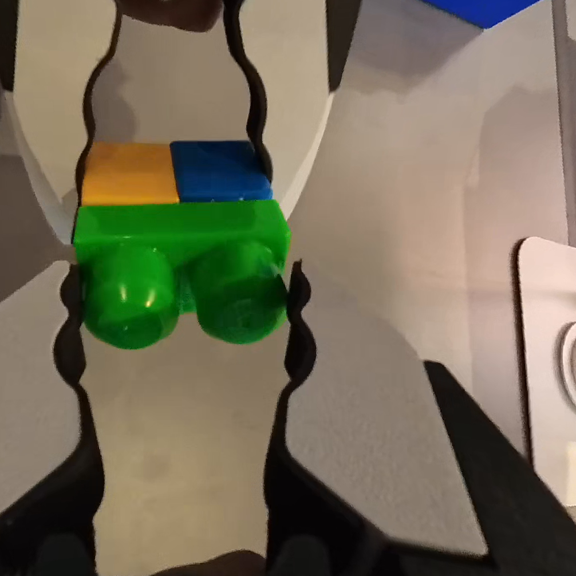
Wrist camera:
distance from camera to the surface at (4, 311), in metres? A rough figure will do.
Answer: roughly 0.09m
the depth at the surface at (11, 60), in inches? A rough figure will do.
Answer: roughly 5in
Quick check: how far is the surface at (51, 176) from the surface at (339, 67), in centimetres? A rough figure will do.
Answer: roughly 10cm
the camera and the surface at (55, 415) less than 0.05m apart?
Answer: no
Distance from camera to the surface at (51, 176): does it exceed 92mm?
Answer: yes
